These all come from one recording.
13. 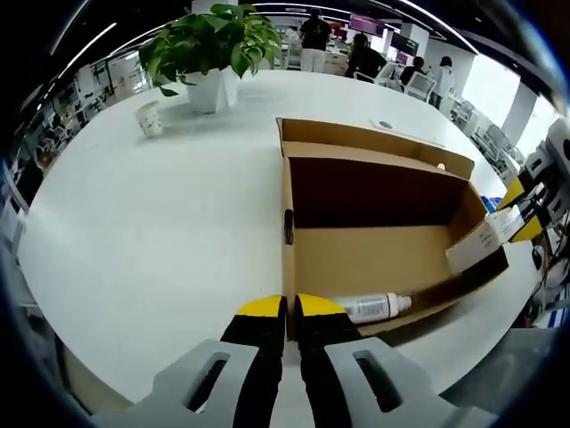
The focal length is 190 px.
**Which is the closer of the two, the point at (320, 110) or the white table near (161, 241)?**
The white table near (161, 241).

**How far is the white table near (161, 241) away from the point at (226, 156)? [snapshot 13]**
7.2 in.

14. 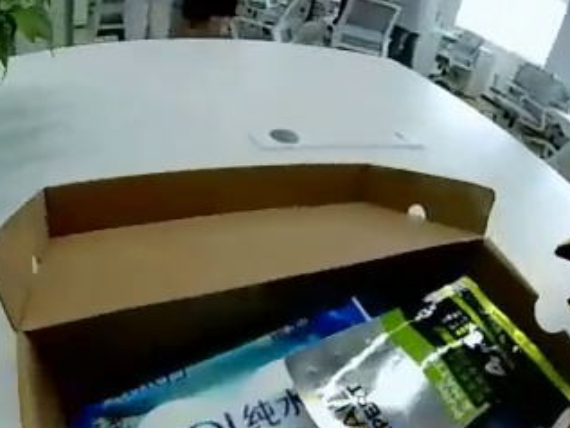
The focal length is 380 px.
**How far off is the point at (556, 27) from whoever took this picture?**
141.8 in.

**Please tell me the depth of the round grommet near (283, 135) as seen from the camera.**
20.1 in.

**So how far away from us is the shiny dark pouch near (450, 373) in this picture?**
6.8 in.

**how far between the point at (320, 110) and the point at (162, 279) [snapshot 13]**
19.9 in.

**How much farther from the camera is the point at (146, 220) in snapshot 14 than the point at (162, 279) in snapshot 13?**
4.6 in.

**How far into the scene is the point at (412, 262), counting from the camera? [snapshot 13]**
8.1 in.

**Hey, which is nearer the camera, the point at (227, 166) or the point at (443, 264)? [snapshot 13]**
The point at (443, 264).

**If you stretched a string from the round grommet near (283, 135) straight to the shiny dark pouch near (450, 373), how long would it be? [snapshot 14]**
15.6 in.

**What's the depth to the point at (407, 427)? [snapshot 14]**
5.8 in.

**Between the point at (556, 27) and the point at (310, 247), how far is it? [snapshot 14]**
216.7 in.

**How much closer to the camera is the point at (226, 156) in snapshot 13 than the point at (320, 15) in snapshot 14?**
111.4 in.

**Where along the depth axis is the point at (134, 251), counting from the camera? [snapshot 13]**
7.5 in.

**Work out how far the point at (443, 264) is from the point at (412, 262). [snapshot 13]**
2.6 in.

